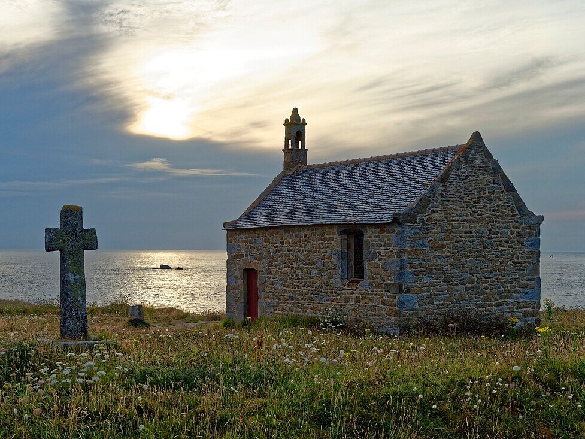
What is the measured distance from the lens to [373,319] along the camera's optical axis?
16761 mm

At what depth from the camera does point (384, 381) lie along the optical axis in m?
7.80

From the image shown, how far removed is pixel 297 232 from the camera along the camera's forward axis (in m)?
19.3

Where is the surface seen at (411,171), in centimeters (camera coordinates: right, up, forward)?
(401, 161, 1917)

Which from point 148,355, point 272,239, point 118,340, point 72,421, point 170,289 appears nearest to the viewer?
point 72,421

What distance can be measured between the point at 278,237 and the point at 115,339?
912 centimetres

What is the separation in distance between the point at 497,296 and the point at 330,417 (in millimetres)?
12833

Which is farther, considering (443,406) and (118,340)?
(118,340)

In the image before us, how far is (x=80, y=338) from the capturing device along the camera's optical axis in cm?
1164

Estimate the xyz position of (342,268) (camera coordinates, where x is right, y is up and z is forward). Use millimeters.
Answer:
(1554, -1536, 17799)

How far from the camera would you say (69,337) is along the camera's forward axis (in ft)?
38.4

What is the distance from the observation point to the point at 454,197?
692 inches

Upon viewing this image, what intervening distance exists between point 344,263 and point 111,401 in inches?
465

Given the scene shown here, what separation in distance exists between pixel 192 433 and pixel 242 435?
55 centimetres

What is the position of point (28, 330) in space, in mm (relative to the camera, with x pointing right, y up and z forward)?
(-6212, -2607, 13315)

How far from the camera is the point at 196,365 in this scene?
334 inches

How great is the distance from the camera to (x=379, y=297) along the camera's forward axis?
16.7 m

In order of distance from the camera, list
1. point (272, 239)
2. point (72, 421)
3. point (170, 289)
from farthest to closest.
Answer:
point (170, 289), point (272, 239), point (72, 421)

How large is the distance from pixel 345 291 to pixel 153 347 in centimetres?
845

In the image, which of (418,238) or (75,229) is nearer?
(75,229)

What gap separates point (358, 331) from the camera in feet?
54.2

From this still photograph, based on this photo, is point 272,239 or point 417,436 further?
point 272,239

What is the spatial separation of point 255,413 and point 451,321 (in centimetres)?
1113
